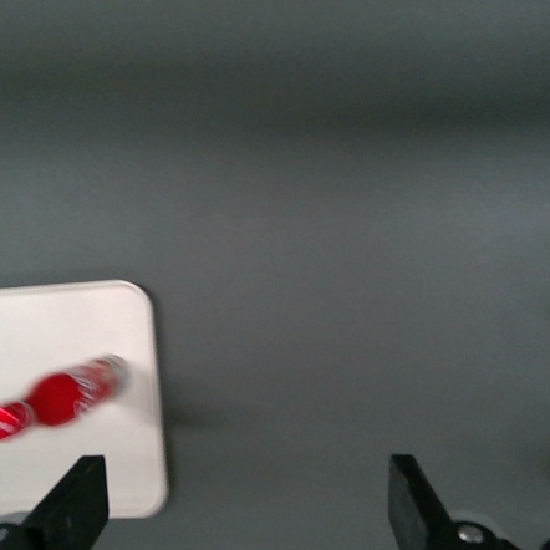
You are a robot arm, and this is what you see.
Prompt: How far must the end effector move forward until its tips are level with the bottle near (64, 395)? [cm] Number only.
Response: 23.8

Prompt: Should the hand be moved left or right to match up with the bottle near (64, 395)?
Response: left

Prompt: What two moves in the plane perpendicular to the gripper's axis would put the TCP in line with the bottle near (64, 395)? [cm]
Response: 16.6 to the left, then 5.8 down

